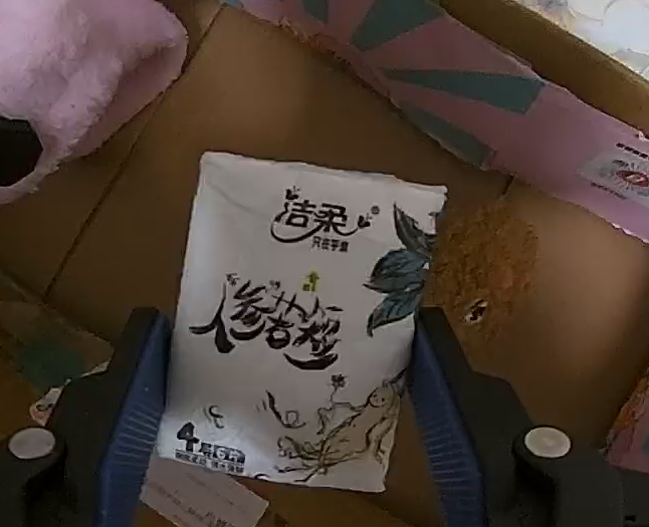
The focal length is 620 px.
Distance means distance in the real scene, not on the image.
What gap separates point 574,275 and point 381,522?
0.348 ft

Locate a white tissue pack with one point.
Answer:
[301,318]

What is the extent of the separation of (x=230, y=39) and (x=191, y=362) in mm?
151

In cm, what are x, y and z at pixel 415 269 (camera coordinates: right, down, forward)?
(1.8, 0.1, 12.0)

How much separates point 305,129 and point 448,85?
0.07 m

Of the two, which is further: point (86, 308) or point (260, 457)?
point (86, 308)

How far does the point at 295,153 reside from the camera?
0.730 ft

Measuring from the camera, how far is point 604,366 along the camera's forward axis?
0.667 ft

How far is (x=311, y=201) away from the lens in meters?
0.12

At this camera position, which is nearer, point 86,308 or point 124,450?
point 124,450

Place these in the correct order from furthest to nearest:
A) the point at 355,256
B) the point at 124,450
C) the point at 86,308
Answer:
the point at 86,308
the point at 355,256
the point at 124,450

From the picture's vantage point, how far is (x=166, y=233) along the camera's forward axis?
0.23 m

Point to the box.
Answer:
[587, 73]

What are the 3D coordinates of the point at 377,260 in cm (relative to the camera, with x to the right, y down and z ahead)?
(1.0, 0.0, 12.0)

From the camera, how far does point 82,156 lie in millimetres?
230

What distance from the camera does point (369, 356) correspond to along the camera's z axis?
120 millimetres

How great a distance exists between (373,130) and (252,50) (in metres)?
0.06

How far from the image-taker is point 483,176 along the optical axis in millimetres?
213

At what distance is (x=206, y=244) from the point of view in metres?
0.12
